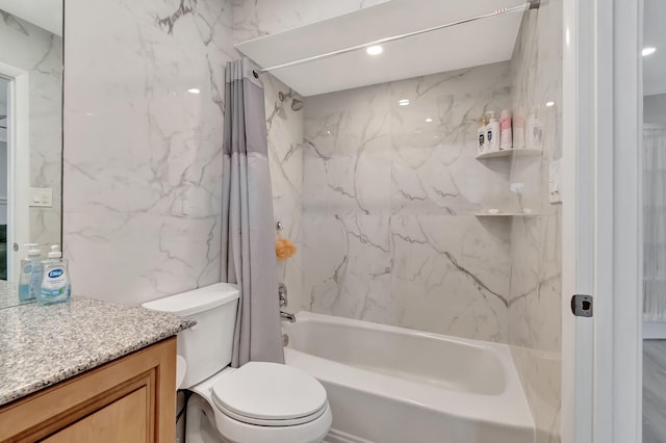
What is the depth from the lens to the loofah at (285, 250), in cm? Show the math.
Opposite edges: (282, 237), (282, 261)
Actual size parallel to the image plane ≈ 15.9 cm
Apparent size = 261 - 237 = 24 px
Focal length ≈ 290 px
Distance = focal length × actual size / apparent size = 290 × 15.9 / 24 = 192.1 cm
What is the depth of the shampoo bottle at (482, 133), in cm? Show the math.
Opposite edges: (482, 115), (480, 154)
Actual size parallel to the image plane ≈ 23.9 cm
Apparent size = √((482 - 480)² + (154 - 115)²) = 39 px
Distance = focal length × actual size / apparent size = 290 × 23.9 / 39 = 177.7 cm
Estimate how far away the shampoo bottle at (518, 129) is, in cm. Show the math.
Opposite edges: (518, 108), (519, 148)
Actual size parallel to the image plane ≈ 20.4 cm
Apparent size = √((519 - 518)² + (148 - 108)²) = 40 px
Distance = focal length × actual size / apparent size = 290 × 20.4 / 40 = 147.9 cm
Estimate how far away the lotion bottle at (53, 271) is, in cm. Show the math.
Opposite edges: (56, 245), (45, 305)
Actual size parallel to the image plane ≈ 18.5 cm
Apparent size = √((56 - 45)² + (305 - 245)²) = 61 px
Distance = focal length × actual size / apparent size = 290 × 18.5 / 61 = 88.0 cm
